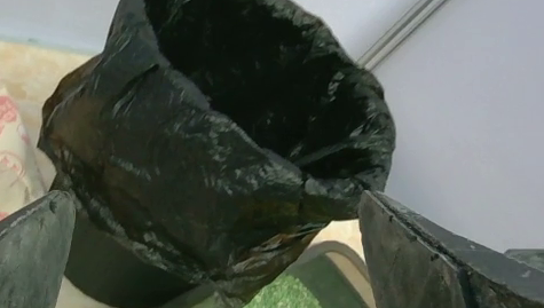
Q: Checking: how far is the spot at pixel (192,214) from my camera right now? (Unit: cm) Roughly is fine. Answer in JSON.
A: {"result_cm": 31}
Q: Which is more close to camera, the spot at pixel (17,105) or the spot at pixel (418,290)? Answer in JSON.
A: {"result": "spot at pixel (418,290)"}
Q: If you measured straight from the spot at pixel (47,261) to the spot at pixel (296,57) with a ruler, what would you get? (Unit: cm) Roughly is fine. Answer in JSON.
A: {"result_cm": 40}
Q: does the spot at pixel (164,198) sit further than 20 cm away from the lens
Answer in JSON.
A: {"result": true}
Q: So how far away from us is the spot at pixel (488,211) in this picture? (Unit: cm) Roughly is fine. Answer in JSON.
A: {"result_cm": 89}
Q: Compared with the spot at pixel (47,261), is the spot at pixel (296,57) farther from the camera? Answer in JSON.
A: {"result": true}
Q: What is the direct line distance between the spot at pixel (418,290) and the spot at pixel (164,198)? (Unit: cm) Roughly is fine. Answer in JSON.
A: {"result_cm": 22}
